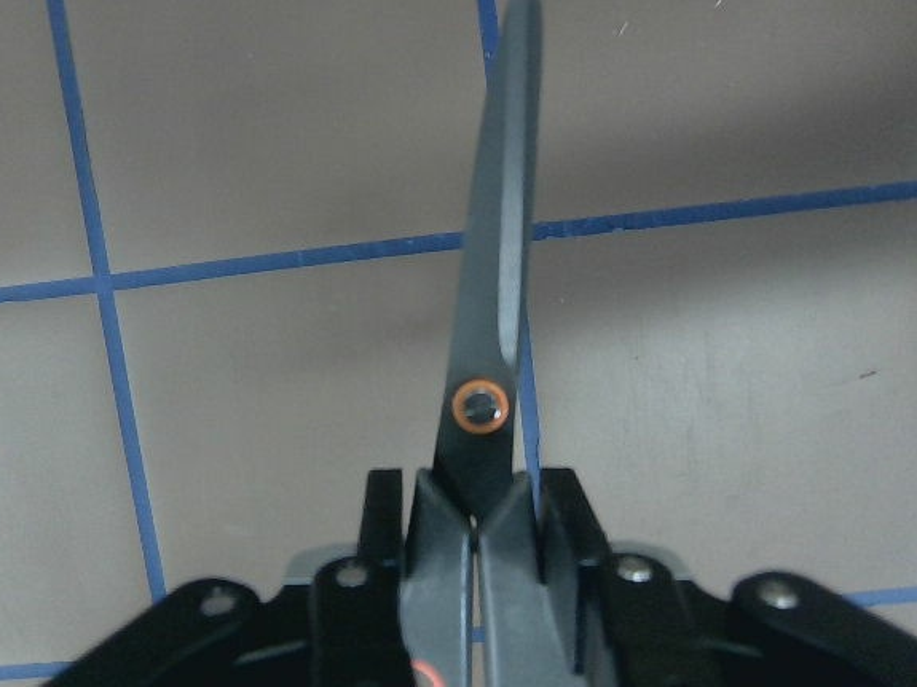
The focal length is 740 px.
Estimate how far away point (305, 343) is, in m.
0.43
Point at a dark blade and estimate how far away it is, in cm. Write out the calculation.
Location: (474, 463)
Endpoints: (469, 514), (509, 3)
Apparent size = √((509 - 469)² + (514 - 3)²) = 513 px
Actual size ≈ 9.6 cm
Distance = focal length × actual size / apparent size = 740 × 9.6 / 513 = 13.8 cm
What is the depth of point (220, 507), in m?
0.44
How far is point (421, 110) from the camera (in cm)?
41.5
